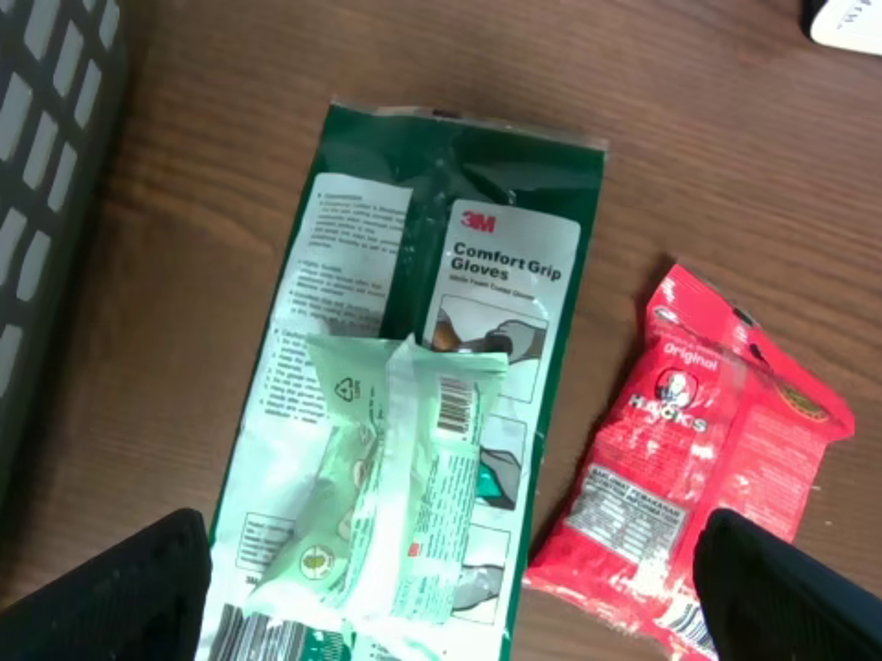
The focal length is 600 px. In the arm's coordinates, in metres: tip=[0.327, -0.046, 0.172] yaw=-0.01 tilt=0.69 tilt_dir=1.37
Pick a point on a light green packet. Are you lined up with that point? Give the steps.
Light green packet: at (366, 566)
Where the gripper would land if lowered straight down: (389, 498)
Gap right in the picture ≈ -0.008 m
Gap up in the picture ≈ -0.024 m
Picture right, in the arm's axes = (cos(yaw), sin(yaw)) = (cos(-0.01), sin(-0.01)) = (1.000, -0.010)
Picture up, in the arm's axes = (-sin(yaw), cos(yaw)) = (0.010, 1.000)
Move = gap right × picture right + gap up × picture up = -0.008 × (1.000, -0.010) + (-0.024) × (0.010, 1.000) = (-0.008, -0.024) m
Target = tip + move = (0.327, -0.046) + (-0.008, -0.024) = (0.319, -0.070) m
Distance to move = √((-0.008)² + (-0.024)²) = 0.025 m
Lined up (within 0.02 m)? 0.025 ≥ 0.02, so no
